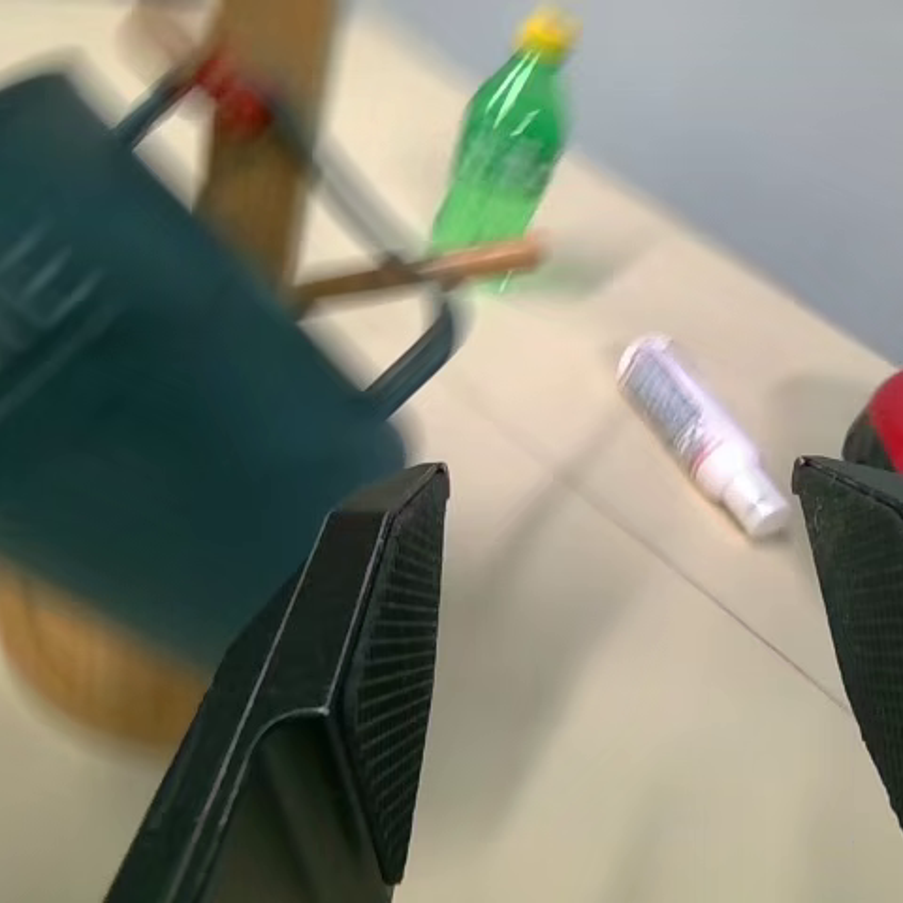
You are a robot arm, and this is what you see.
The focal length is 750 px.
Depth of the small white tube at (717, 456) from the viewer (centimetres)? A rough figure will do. 38
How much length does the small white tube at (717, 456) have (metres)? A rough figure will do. 0.13
